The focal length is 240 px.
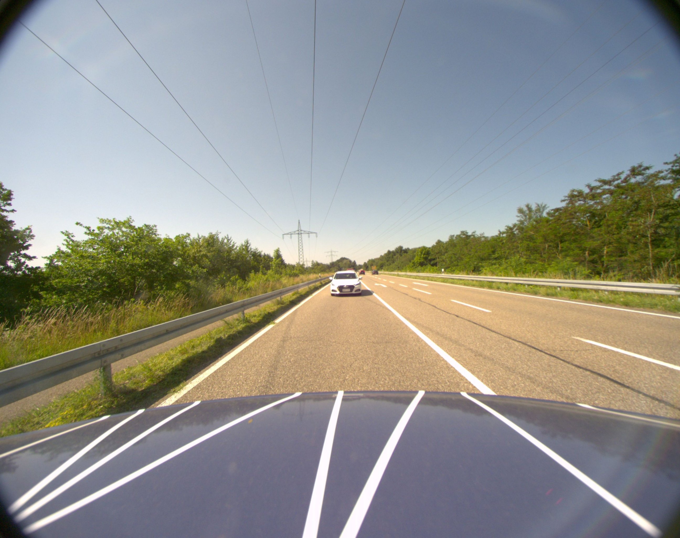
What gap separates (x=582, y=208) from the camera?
18428 mm

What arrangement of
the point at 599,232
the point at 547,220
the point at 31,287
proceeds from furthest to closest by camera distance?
1. the point at 547,220
2. the point at 599,232
3. the point at 31,287

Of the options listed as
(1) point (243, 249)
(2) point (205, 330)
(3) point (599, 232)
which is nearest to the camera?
(2) point (205, 330)

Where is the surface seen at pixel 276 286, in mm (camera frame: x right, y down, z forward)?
(-5925, 1342, 21693)

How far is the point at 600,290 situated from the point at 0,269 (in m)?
20.8

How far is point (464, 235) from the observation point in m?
41.1

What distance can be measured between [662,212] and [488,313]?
2186 cm

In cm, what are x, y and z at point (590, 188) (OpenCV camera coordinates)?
(2067, -686, 1981)

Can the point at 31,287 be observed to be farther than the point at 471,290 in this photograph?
No

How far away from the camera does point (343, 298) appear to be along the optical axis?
13.9 metres

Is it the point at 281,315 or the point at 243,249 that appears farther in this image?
the point at 243,249

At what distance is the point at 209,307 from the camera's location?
10.9m

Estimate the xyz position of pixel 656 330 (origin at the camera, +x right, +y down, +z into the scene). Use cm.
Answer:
(742, 138, 562)

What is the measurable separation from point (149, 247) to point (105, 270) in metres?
1.63

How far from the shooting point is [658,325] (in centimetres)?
591

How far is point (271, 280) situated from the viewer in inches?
855

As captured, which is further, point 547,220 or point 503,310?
point 547,220

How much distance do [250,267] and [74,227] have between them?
1082 inches

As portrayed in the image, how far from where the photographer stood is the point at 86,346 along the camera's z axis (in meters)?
5.76

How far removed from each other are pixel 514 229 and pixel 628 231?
35.7ft

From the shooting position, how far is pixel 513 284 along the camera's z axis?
13.8m

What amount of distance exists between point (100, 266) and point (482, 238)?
41714 millimetres

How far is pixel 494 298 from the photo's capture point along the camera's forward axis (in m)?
11.7
